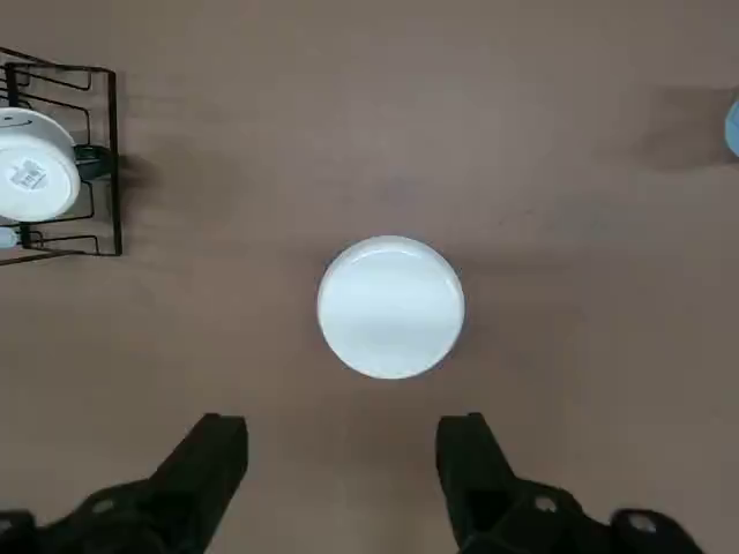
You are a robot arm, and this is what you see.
Estimate the distance from the camera to the white plate at 392,306. Tell me briefly.
Close to 528 millimetres.
Along the viewing direction, how far away is the point at 230,247? Tell me briefly.
Somewhere near 564 millimetres.
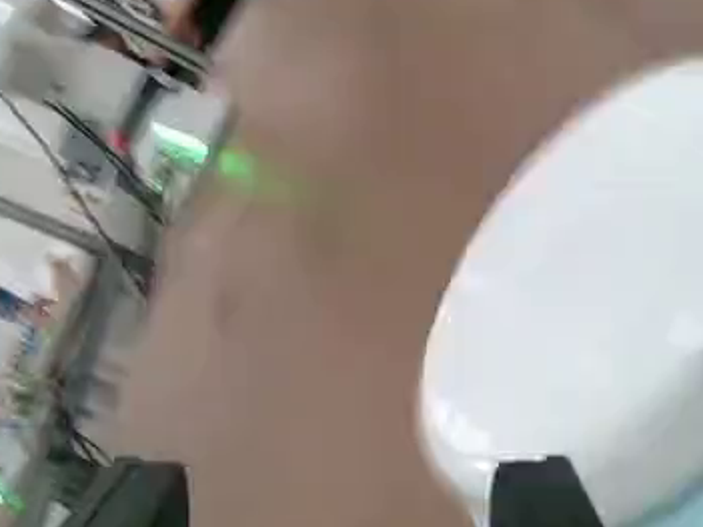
Estimate the distance from the camera to the point at 575,19. Tell me briefly.
Close to 398 millimetres.
Along the viewing direction, how far away is the point at 443,199? Tell me briefly.
Somewhere near 451 millimetres.
